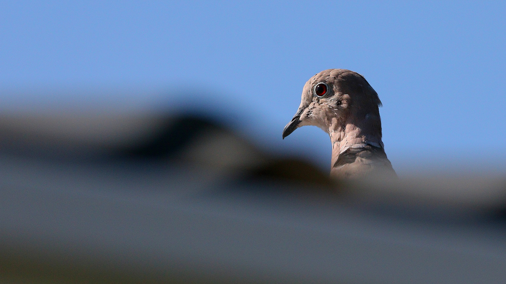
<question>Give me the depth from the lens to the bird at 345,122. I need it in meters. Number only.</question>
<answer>0.395</answer>
